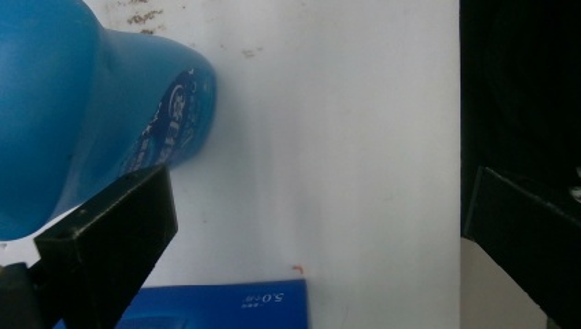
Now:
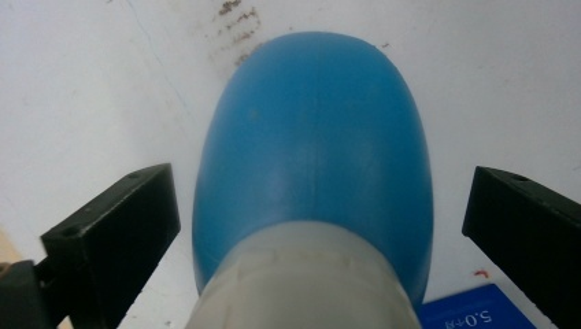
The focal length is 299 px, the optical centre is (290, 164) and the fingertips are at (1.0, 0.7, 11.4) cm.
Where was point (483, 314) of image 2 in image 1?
[278, 295]
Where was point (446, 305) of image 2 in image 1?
[259, 286]
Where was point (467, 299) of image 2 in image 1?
[277, 285]
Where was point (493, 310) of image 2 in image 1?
[288, 294]
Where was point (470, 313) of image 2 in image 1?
[270, 293]
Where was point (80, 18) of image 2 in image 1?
out of view
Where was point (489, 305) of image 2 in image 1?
[288, 290]
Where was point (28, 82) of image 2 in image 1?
out of view
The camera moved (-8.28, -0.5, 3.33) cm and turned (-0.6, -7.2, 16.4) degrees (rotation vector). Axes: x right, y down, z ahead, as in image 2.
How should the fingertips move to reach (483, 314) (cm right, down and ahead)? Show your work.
Same point in image 1: (278, 295)
Lens distortion: small
Without the rotation = (278, 295) rotated by (0.6, 7.2, -16.4) degrees = (352, 285)
Parallax in x = 352 − 483 = -131 px
Pixels from centre = 352 − 290 = 62 px
Depth = (focal length × move right − pixels from centre × move ahead) ÷ parallax = (299 × (-8.28) − 62 × 3.33) ÷ (-131) = (-2475.72 − 206.46) ÷ (-131) = -2682.18 ÷ (-131) = 20.5 cm
Right of the camera ≈ 13.4 cm
Down from the camera ≈ 10.4 cm
From the fingertips = (right, down, depth) − fingertips = (13.4, 10.4, 20.5) − (1.0, 0.7, 11.4) = (12.4, 9.7, 9.1) cm
Would closing now pinch that exact spot? no
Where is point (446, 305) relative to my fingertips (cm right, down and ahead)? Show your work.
Same point in image 1: (259, 286)
Lens distortion: small
Without the rotation = (259, 286) rotated by (0.6, 7.2, -16.4) degrees = (331, 281)
Parallax in x = 331 − 446 = -115 px
Pixels from centre = 331 − 290 = 41 px
Depth = (focal length × move right − pixels from centre × move ahead) ÷ parallax = (299 × (-8.28) − 41 × 3.33) ÷ (-115) = (-2475.72 − 136.53) ÷ (-115) = -2612.25 ÷ (-115) = 22.7 cm
Right of the camera = (x − centre x) × depth ÷ focal length = (446 − 290) × 22.7 ÷ 299 = 11.8 cm
Down from the camera = (y − centre y) × depth ÷ focal length = (305 − 164) × 22.7 ÷ 299 = 10.7 cm
From the fingertips = (right, down, depth) − fingertips = (11.8, 10.7, 22.7) − (1.0, 0.7, 11.4) = (10.8, 10.0, 11.3) cm
Would closing now pinch that exact spot? no
